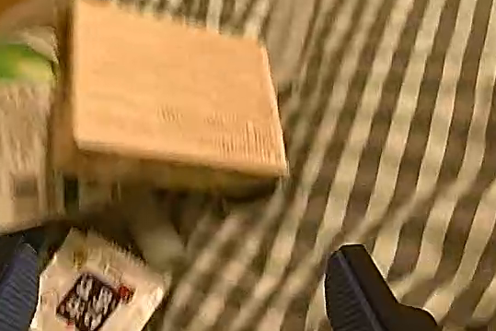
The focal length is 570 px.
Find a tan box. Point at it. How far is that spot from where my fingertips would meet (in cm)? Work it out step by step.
Where the fingertips would meet: pixel (188, 260), depth: about 12.9 cm
Tan box: pixel (166, 102), depth: about 24.0 cm
Ahead = object depth - fingertip depth = 24.0 - 12.9 = 11.1 cm
Right of the fingertips: about -0.9 cm
Down from the fingertips: about -3.7 cm
Total distance = sqrt(ahead^2 + right^2 + down^2) = sqrt(11.1^2 + (-0.9)^2 + (-3.7)^2) = 11.7 cm
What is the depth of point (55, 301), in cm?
27.7
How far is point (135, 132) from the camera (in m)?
0.227
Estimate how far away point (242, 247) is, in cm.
26.0
